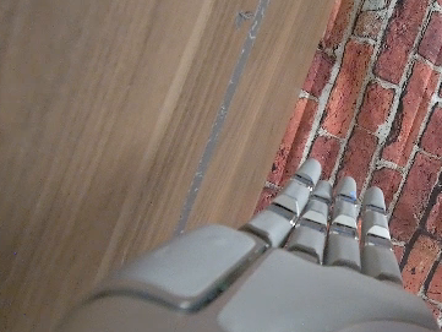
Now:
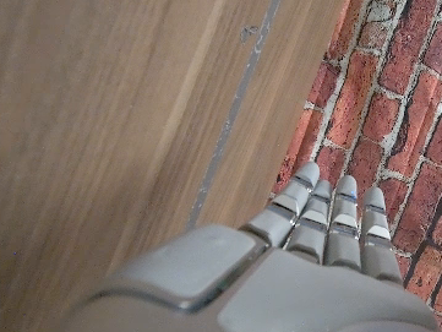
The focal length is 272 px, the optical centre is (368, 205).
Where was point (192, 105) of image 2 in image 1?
[188, 89]
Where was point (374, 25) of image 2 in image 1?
[369, 14]
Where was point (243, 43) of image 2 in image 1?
[237, 28]
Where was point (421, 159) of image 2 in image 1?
[415, 149]
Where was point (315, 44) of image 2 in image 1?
[310, 32]
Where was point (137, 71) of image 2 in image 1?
[134, 52]
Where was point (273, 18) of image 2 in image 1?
[268, 4]
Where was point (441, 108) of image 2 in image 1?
[435, 98]
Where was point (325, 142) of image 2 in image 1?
[320, 131]
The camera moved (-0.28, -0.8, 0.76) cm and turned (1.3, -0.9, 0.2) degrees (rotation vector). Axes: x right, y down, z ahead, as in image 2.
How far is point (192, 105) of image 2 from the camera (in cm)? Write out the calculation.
In image 1: (188, 89)
Lens distortion: small, but non-square pixels can throw off triangulation
Estimated depth ~ 21.3 cm
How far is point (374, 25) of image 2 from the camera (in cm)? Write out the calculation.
In image 1: (369, 14)
Lens distortion: small, but non-square pixels can throw off triangulation
Estimated depth ~ 53.4 cm
